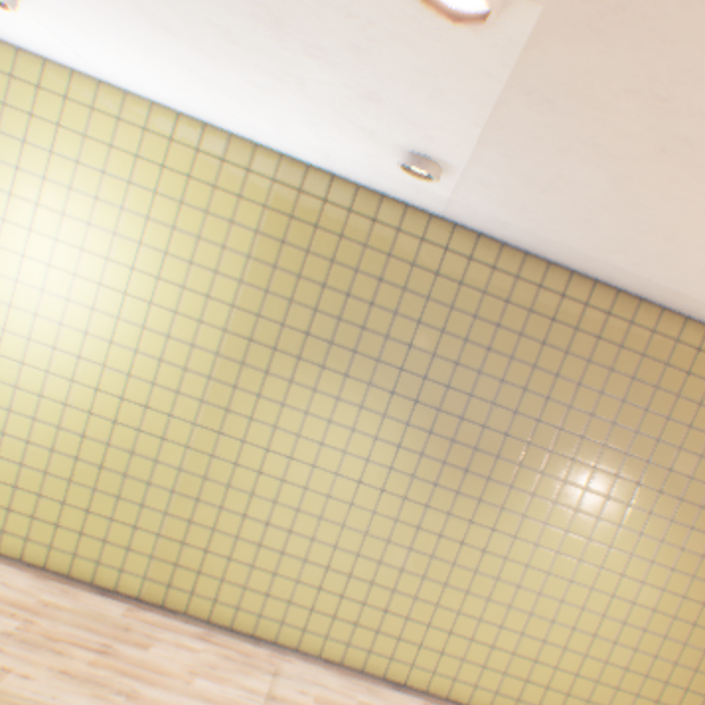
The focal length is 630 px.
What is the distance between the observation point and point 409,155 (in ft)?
13.5

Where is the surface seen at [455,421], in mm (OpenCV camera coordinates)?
(993, 679, 5897)

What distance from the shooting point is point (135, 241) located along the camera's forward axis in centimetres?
600

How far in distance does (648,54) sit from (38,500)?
616cm

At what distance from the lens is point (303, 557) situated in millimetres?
6046

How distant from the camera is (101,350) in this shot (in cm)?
606

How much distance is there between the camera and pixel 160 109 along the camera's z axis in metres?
5.93

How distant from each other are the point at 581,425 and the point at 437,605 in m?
2.28

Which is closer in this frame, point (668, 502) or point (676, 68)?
point (676, 68)

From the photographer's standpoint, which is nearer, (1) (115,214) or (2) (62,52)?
(2) (62,52)

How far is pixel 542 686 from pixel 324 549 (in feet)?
8.76

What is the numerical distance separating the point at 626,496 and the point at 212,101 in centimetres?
494

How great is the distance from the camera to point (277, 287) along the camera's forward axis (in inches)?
234

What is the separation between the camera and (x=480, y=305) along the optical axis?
5833 millimetres

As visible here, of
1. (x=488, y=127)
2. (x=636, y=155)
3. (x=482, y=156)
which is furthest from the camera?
(x=482, y=156)

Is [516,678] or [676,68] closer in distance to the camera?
[676,68]

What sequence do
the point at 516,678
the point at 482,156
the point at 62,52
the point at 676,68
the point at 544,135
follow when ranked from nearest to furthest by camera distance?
the point at 676,68
the point at 544,135
the point at 482,156
the point at 62,52
the point at 516,678

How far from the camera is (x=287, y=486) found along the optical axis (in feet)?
19.8

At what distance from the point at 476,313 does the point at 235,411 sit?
242 centimetres

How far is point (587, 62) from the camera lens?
215 centimetres

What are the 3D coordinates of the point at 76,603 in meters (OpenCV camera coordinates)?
(-2.50, 2.32, 5.78)

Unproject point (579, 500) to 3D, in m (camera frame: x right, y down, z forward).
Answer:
(2.23, 1.46, 5.85)

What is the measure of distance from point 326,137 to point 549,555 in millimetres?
4258
